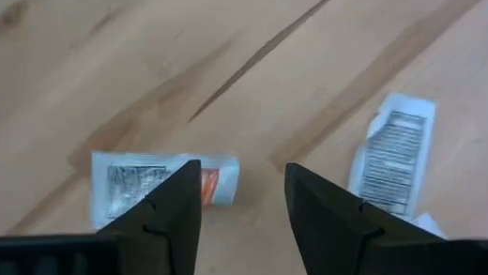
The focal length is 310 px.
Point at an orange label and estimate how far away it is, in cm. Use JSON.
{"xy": [210, 174], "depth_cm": 12.8}
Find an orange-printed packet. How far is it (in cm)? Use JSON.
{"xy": [129, 174], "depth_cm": 12.7}
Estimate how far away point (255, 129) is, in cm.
12.9
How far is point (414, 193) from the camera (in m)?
0.129
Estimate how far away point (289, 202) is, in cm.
10.0
